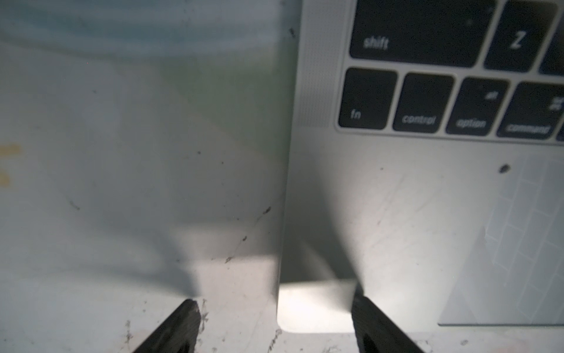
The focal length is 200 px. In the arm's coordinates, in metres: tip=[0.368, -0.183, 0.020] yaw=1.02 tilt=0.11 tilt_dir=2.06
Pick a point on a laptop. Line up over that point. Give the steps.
Laptop: pixel (424, 214)
Spot straight below the gripper: (276, 300)
Gap right in the picture ≈ 0.060 m
Gap up in the picture ≈ 0.043 m
Picture right, in the arm's axes = (cos(yaw), sin(yaw)) = (cos(1.02), sin(1.02)) = (0.523, 0.852)
Picture up, in the arm's axes = (-sin(yaw), cos(yaw)) = (-0.852, 0.523)
Move = gap right · picture right + gap up · picture up = 0.060 · (0.523, 0.852) + 0.043 · (-0.852, 0.523) = (-0.005, 0.074) m
New position = tip + move = (0.368, -0.183) + (-0.005, 0.074) = (0.363, -0.109) m
Length of the move = √((-0.005)² + 0.074²) = 0.074 m
Lined up to begin with (within 0.02 m)? 0.074 ≥ 0.02, so no
